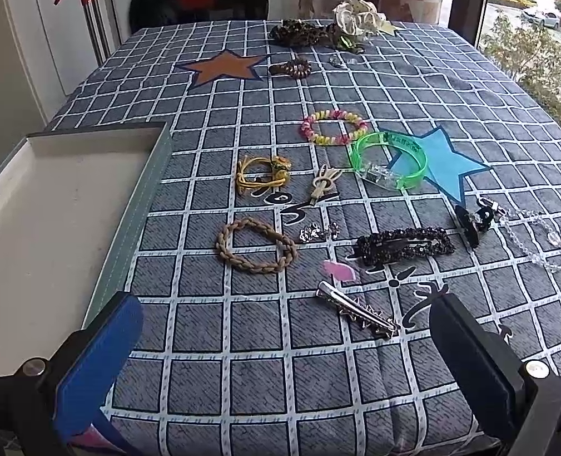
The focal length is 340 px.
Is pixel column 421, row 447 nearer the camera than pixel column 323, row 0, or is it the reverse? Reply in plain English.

The nearer one is pixel column 421, row 447.

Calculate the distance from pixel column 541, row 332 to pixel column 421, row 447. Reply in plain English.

roughly 13.1 centimeters

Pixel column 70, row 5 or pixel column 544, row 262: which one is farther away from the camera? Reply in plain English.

I'd go with pixel column 70, row 5.

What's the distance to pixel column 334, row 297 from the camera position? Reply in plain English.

It's roughly 22.7 centimeters from the lens.

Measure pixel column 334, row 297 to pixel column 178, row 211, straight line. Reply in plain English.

Close to 15.5 centimeters.

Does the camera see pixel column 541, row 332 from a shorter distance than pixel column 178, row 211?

Yes

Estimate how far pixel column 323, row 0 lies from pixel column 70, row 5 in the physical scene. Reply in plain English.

approx 85.6 centimeters

